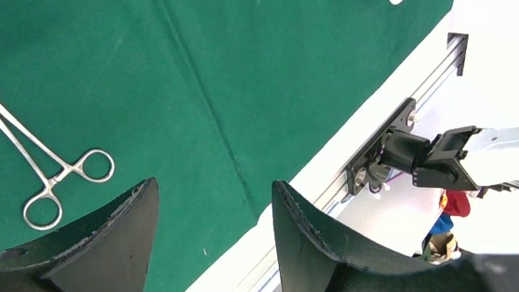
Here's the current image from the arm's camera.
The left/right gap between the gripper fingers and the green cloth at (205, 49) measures 1.7 cm to the left.
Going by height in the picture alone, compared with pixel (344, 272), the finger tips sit higher.
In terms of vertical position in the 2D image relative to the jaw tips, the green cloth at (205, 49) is further up.
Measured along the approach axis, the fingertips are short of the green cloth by 16.6 cm.
